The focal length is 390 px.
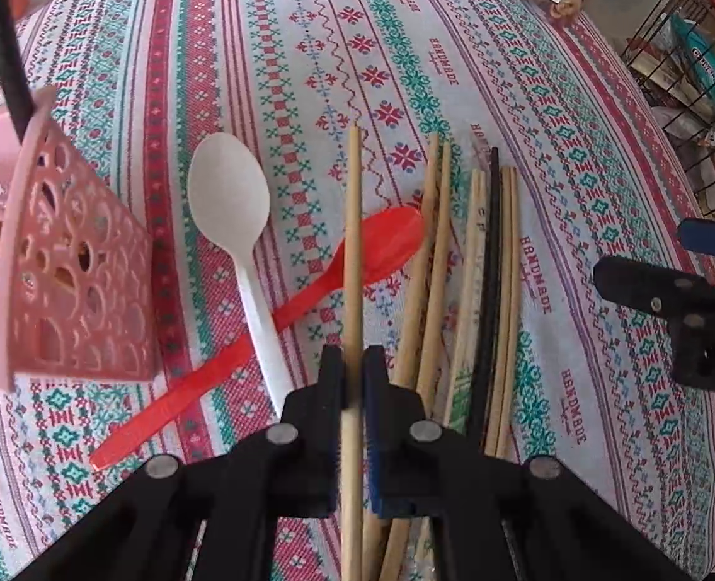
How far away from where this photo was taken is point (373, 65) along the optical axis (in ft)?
0.65

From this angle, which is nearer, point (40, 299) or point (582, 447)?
point (40, 299)

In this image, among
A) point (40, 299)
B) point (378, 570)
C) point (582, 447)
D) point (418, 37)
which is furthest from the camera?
point (418, 37)

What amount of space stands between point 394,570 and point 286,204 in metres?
0.18

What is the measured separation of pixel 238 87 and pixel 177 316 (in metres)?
0.12

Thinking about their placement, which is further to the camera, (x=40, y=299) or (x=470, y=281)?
(x=470, y=281)

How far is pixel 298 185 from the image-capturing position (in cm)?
17.5

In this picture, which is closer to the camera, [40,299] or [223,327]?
[40,299]

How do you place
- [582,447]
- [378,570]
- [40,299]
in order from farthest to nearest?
[582,447] → [378,570] → [40,299]

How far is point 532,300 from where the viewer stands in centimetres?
17.8

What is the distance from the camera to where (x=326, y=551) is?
0.458ft

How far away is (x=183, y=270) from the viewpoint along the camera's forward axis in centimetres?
15.9

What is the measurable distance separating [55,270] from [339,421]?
8.2 cm

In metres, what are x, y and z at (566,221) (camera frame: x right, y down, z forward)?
(0.117, -0.037, 0.192)

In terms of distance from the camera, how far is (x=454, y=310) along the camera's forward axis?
0.564 feet

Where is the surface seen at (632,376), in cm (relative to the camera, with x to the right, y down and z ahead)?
(15.5, 5.2, 17.5)

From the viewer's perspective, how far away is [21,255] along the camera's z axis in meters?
0.06

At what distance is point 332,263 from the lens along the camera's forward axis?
0.17 meters

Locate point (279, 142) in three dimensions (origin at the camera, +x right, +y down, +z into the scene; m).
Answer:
(-0.039, -0.073, 0.179)

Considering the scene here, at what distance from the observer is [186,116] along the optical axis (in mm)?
174

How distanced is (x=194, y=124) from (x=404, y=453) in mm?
180

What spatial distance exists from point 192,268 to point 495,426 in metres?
0.15

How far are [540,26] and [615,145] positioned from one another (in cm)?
11.9
